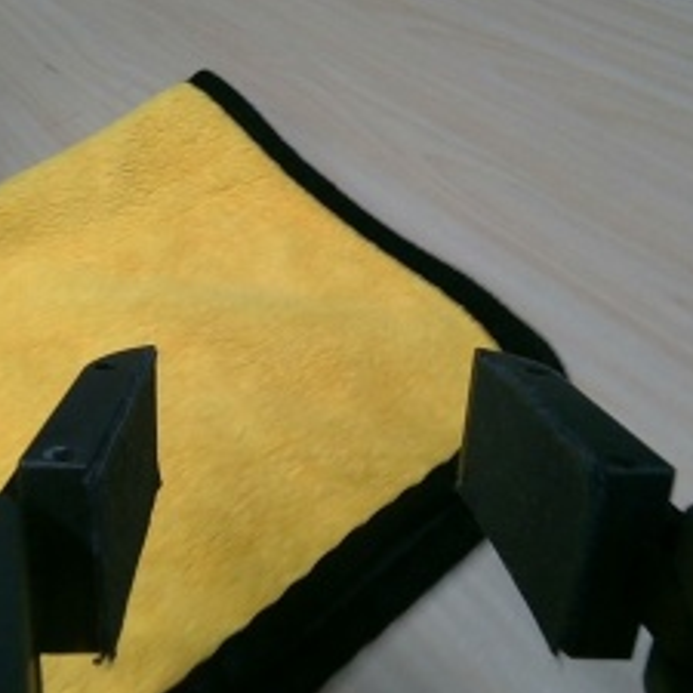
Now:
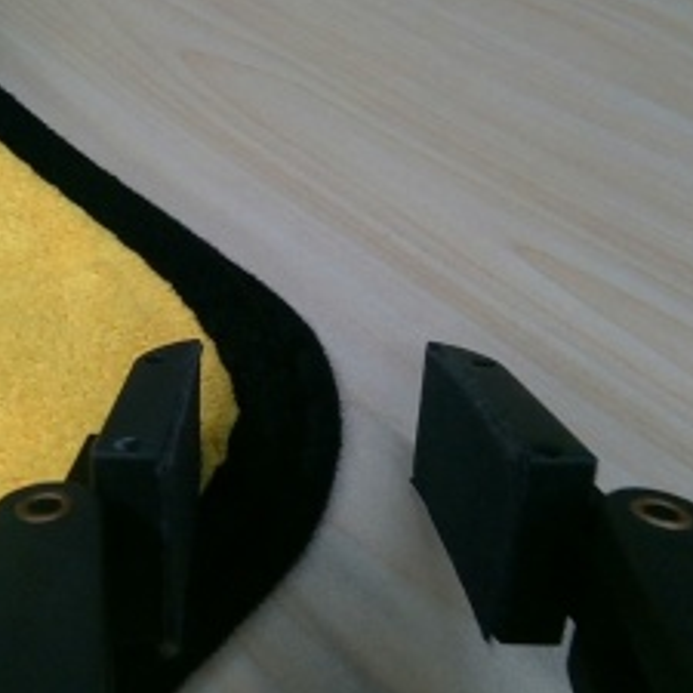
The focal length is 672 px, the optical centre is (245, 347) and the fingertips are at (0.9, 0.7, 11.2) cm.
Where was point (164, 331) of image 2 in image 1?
[463, 332]
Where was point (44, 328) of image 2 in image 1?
[386, 325]
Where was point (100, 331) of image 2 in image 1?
[422, 328]
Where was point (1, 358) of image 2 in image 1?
[365, 341]
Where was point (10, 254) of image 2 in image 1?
[352, 283]
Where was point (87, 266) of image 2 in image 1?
[406, 293]
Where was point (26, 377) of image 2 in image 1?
[382, 352]
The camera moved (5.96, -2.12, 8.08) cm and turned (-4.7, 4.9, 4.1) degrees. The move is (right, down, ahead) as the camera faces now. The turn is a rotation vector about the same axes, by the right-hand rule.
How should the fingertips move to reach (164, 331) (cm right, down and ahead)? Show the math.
Same point in image 1: (463, 332)
Lens distortion: small
Without the rotation = (463, 332) rotated by (4.7, -4.9, -4.1) degrees = (399, 264)
Disparity in x = 399 − 164 = 235 px
Pixels from centre = 399 − 245 = 154 px
Depth = (focal length × move right − pixels from centre × move ahead) / disparity = (672 × 5.96 − 154 × 8.08) / 235 = (4005.12 − 1244.32) / 235 = 2760.8 / 235 = 11.7 cm
Right of the camera = (x − centre x) × depth / focal length = (164 − 245) × 11.7 / 672 = -1.4 cm
Down from the camera = (y − centre y) × depth / focal length = (331 − 347) × 11.7 / 672 = -0.3 cm
Offset = (right, down, depth) − fingertips = (-1.4, -0.3, 11.7) − (0.9, 0.7, 11.2) = (-2.3, -1.0, 0.5) cm
Would closing now pinch that exact spot? maybe
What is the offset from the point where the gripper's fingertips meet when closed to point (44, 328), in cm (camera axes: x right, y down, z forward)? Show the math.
Same point in image 1: (386, 325)
Lens distortion: small
Without the rotation = (386, 325) rotated by (4.7, -4.9, -4.1) degrees = (324, 262)
Disparity in x = 324 − 44 = 280 px
Pixels from centre = 324 − 245 = 79 px
Depth = (focal length × move right − pixels from centre × move ahead) / disparity = (672 × 5.96 − 79 × 8.08) / 280 = (4005.12 − 638.32) / 280 = 3366.8 / 280 = 12.0 cm
Right of the camera = (x − centre x) × depth / focal length = (44 − 245) × 12.0 / 672 = -3.6 cm
Down from the camera = (y − centre y) × depth / focal length = (328 − 347) × 12.0 / 672 = -0.3 cm
Offset = (right, down, depth) − fingertips = (-3.6, -0.3, 12.0) − (0.9, 0.7, 11.2) = (-4.5, -1.0, 0.8) cm
Would closing now pinch that exact spot? maybe
